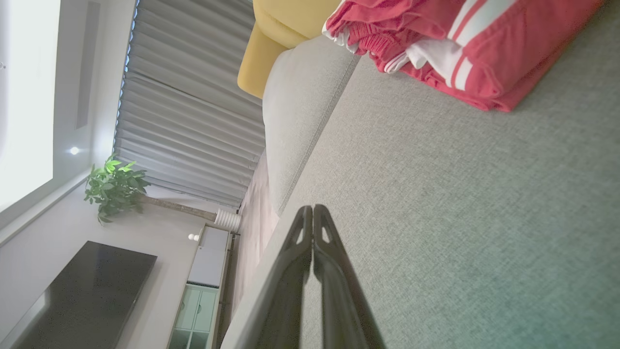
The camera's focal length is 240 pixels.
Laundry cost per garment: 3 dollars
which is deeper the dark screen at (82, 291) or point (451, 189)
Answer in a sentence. Of the dark screen at (82, 291) and point (451, 189), the camera is farther from the dark screen at (82, 291).
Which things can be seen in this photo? A grey sofa, folded red and white clothing, a yellow cushion, a green plant, a dark screen, blinds, a cabinet and the gripper's fingers are in view.
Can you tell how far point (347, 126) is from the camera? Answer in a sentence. Point (347, 126) sits 30 cm from the camera.
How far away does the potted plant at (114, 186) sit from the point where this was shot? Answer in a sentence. Relative to the camera, the potted plant at (114, 186) sits at a depth of 284 cm.
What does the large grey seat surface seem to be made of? Woven fabric
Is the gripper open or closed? Almost fully closed
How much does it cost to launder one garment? It costs 3 dollars per garment.
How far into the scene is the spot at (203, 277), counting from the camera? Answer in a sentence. From the viewpoint of this photo, the spot at (203, 277) is 245 cm away.
